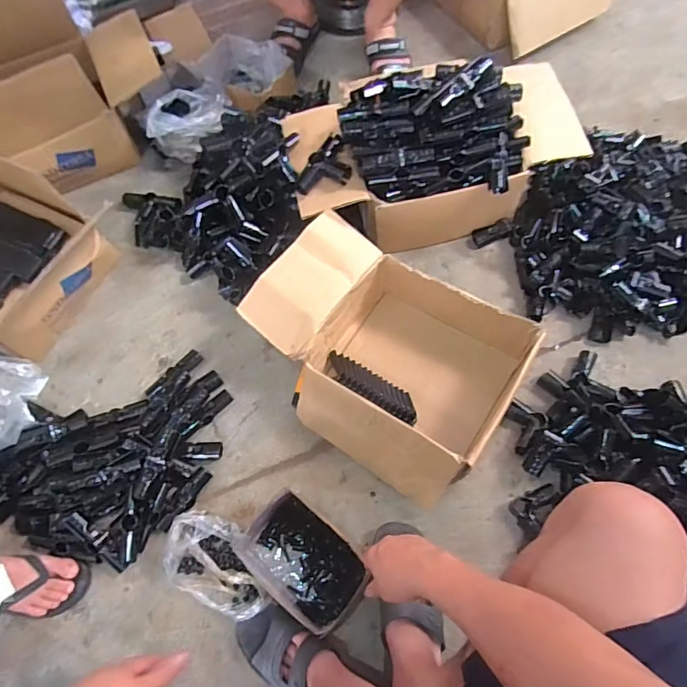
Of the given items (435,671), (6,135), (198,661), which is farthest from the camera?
(6,135)

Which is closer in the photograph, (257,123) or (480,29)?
(257,123)

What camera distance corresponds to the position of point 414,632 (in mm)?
652

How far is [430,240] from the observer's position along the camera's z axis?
1047mm

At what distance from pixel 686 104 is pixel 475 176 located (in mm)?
712

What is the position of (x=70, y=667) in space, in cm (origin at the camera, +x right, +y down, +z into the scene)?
(-46.5, 55.2, 74.4)

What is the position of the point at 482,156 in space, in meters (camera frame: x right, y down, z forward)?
(0.266, -0.350, 0.964)

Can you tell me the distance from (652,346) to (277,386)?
729mm

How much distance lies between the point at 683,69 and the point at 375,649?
1580 millimetres

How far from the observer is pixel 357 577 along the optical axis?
742 mm

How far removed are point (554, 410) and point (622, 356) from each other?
18.2 centimetres

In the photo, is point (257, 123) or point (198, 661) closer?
point (198, 661)

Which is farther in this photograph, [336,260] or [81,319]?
[81,319]

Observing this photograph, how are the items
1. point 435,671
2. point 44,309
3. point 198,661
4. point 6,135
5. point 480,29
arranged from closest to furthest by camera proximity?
1. point 435,671
2. point 198,661
3. point 44,309
4. point 6,135
5. point 480,29

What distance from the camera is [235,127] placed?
3.509ft

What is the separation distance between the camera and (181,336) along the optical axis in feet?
3.29

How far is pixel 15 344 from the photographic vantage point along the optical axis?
93.4 centimetres

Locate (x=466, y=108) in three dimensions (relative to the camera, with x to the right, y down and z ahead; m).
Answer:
(0.232, -0.433, 0.958)

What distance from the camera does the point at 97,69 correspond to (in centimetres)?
119.9

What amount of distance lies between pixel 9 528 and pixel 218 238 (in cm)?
68.8

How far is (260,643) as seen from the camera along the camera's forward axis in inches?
27.74

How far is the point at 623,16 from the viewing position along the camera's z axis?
4.884 feet

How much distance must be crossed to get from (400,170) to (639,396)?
0.60 metres
